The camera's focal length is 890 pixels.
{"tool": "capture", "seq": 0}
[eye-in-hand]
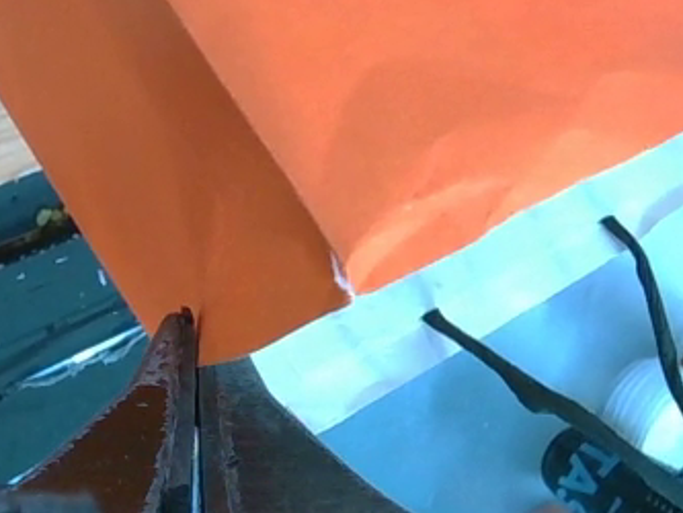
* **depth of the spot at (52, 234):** 0.40 metres
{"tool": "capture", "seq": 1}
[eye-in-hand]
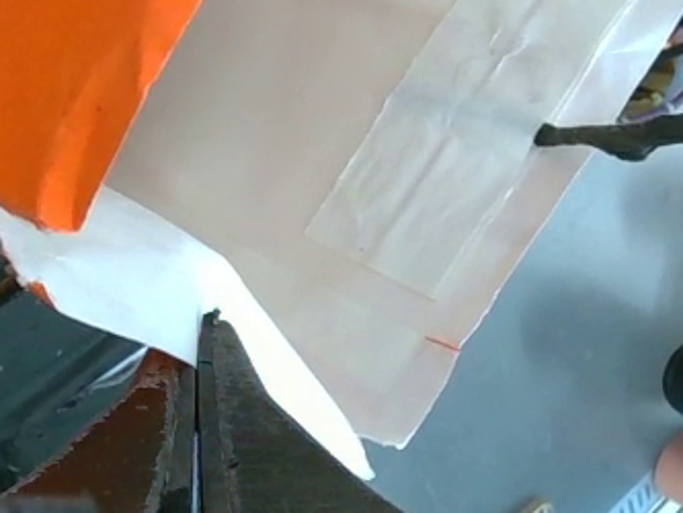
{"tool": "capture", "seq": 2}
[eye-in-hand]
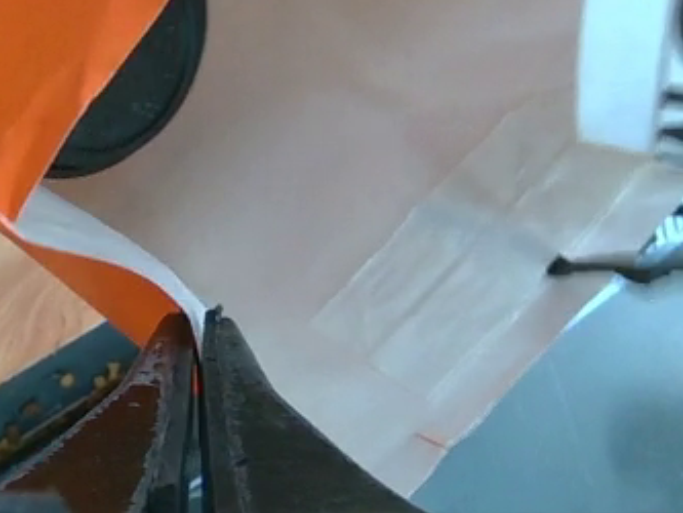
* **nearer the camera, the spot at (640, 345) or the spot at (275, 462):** the spot at (275, 462)
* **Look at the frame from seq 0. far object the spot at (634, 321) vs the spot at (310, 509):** the spot at (634, 321)
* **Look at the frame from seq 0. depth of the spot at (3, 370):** 0.40 metres
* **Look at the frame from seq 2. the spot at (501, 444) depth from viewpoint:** 0.57 metres
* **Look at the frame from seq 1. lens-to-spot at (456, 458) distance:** 0.63 metres
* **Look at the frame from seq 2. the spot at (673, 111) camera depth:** 0.17 metres
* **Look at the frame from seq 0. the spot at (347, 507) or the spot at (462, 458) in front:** the spot at (347, 507)
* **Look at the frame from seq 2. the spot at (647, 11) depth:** 0.17 metres
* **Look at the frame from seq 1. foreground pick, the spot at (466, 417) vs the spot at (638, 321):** the spot at (466, 417)
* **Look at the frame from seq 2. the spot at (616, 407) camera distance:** 0.63 metres
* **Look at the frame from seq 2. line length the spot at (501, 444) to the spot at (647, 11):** 0.44 metres
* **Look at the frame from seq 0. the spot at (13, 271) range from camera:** 0.38 metres
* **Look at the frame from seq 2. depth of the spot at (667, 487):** 0.68 metres
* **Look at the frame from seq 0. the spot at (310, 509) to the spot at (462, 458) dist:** 0.65 metres
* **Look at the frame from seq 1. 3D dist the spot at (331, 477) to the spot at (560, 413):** 0.63 metres
